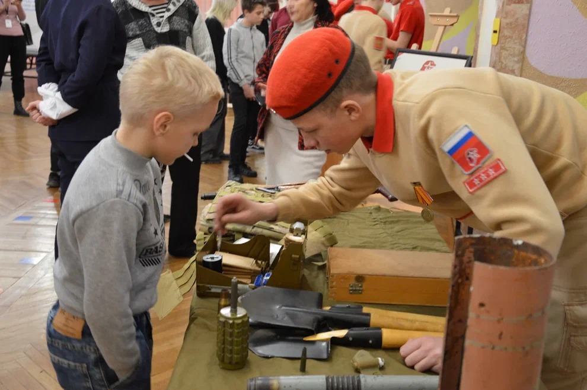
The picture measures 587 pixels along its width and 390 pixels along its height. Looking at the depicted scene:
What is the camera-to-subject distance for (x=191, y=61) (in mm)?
1271

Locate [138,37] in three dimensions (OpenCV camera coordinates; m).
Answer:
(-0.76, -0.77, 2.64)

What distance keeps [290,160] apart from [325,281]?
1719 mm

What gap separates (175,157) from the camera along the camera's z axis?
1327 millimetres

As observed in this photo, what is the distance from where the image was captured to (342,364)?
1.14 meters

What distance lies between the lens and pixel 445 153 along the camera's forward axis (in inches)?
41.1

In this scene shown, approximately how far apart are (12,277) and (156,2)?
1.67 meters

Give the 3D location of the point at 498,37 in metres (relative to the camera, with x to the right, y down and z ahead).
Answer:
(1.08, -0.83, 2.83)

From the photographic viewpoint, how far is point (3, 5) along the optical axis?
254 inches

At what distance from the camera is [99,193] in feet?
3.78

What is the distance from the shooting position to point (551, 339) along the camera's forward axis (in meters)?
1.20

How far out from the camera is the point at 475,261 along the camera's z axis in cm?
46

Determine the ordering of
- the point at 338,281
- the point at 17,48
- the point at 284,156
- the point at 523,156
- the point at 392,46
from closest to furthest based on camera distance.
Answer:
the point at 523,156
the point at 338,281
the point at 284,156
the point at 392,46
the point at 17,48

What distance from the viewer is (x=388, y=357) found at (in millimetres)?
1169

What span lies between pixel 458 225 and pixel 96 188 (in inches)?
85.6

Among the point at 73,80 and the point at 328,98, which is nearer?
the point at 328,98

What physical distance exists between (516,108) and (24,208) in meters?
3.78

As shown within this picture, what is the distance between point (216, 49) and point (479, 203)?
4.37m

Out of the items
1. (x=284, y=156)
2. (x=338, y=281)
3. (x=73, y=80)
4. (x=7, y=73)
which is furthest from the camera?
(x=7, y=73)

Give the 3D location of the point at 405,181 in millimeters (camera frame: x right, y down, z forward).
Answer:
(259, -31, 1244)

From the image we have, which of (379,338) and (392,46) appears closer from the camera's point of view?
(379,338)

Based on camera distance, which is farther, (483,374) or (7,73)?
(7,73)

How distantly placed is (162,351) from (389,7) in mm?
7939
